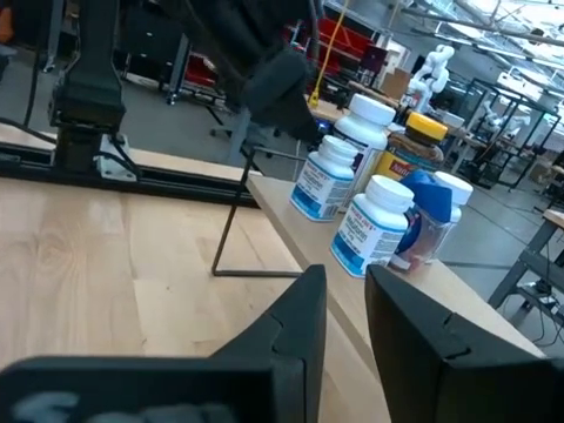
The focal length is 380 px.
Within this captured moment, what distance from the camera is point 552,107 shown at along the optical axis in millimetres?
4993

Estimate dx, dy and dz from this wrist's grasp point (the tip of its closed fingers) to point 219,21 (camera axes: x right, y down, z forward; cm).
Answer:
(-6.8, -17.2, 20.3)

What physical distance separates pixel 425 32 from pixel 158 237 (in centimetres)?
574.4

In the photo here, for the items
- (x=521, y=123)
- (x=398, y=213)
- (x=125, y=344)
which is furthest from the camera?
(x=521, y=123)

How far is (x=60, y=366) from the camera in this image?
37 millimetres

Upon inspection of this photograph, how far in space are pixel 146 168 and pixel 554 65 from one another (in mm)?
6197

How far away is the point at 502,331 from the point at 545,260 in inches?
96.36

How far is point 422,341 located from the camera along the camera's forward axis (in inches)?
2.49

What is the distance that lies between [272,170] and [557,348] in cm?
254.2

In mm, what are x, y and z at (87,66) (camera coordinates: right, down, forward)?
(-254, -190, 515)

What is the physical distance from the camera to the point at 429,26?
5.261 metres

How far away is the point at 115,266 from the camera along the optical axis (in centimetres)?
45.5

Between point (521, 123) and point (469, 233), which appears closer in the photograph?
point (469, 233)

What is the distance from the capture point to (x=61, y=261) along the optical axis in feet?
1.420

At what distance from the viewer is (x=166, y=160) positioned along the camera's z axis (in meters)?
0.757

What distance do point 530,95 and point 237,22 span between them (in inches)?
243.57

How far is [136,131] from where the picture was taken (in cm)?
313.5

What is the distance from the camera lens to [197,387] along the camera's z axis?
1.41 inches

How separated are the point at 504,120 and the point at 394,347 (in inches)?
238.03

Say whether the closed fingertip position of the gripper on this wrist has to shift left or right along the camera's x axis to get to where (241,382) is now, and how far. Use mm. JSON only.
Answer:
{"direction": "left", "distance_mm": 22}

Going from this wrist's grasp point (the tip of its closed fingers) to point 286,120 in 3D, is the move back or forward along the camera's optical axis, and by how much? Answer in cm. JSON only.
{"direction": "forward", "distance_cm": 22.2}

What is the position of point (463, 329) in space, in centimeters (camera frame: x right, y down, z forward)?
(3.2, 2.1, 6.4)

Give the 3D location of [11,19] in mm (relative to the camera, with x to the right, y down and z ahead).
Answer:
(-2440, -1737, 3599)

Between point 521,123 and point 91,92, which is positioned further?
point 521,123

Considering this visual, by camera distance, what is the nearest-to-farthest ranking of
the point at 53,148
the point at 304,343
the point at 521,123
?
the point at 304,343, the point at 53,148, the point at 521,123

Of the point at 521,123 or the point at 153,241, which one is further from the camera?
the point at 521,123

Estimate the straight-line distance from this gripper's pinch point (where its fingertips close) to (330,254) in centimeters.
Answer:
25.1
